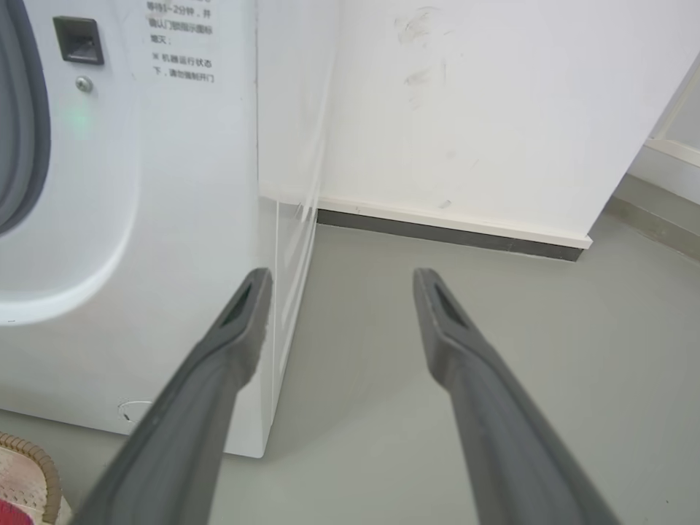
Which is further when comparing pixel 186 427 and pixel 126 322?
pixel 126 322

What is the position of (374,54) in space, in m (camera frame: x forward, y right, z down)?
(0.702, 0.048, -0.409)

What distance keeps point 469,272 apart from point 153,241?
2.447 feet

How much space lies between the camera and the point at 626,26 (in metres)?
0.643

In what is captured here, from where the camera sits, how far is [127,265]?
25.5 centimetres

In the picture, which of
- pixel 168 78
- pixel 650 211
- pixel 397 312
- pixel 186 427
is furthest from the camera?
pixel 650 211

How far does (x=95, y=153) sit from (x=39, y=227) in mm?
100

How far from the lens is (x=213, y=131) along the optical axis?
0.191 metres

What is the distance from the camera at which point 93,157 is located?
0.225 meters

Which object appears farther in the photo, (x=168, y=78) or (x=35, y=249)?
(x=35, y=249)

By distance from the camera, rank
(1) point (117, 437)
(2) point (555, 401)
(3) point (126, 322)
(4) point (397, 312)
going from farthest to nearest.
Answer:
(4) point (397, 312), (2) point (555, 401), (1) point (117, 437), (3) point (126, 322)

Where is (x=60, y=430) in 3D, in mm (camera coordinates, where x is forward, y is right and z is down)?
(459, -388, 226)

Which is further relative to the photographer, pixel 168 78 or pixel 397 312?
pixel 397 312

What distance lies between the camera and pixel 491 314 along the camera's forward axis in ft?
2.493

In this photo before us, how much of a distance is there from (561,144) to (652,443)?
0.581m

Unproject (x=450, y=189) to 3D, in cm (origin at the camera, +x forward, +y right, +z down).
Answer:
(86.2, 23.9, -17.3)

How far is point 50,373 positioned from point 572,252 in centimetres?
106.0

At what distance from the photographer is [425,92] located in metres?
0.737

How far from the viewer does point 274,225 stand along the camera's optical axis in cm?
28.7

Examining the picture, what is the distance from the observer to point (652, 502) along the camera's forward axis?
49.8 cm

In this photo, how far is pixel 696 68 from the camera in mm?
1022

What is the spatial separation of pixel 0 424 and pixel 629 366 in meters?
1.032

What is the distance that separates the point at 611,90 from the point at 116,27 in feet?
2.821
